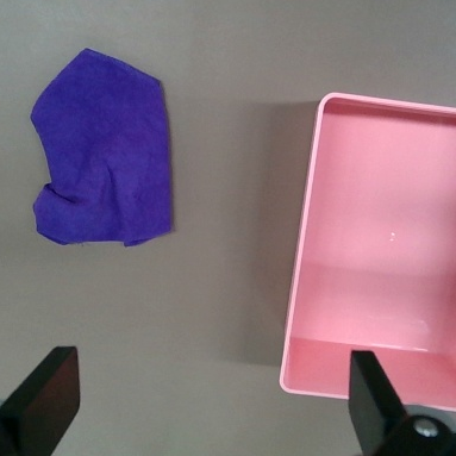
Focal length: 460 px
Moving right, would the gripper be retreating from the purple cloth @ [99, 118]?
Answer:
Yes.
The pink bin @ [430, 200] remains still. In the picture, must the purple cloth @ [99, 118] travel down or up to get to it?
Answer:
down
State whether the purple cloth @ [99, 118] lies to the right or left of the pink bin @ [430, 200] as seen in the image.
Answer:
left
